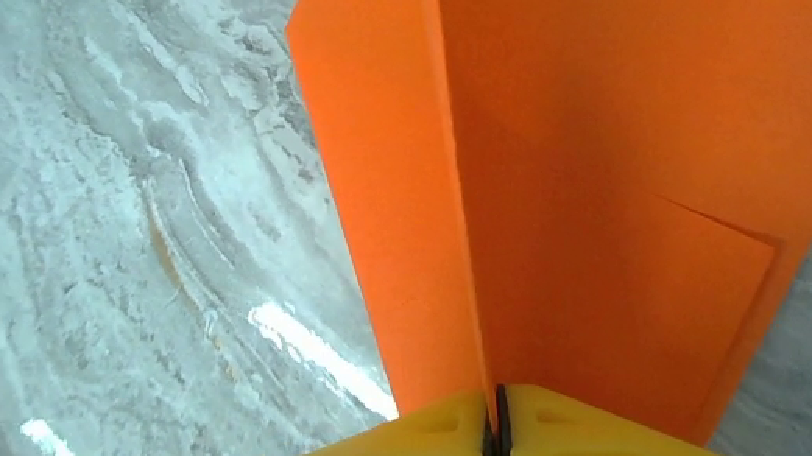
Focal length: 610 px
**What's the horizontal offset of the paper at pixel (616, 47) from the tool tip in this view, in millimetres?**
Right by 18mm

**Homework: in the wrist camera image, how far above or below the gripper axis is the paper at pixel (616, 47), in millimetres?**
Up by 52mm

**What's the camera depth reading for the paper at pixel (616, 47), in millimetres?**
About 93mm

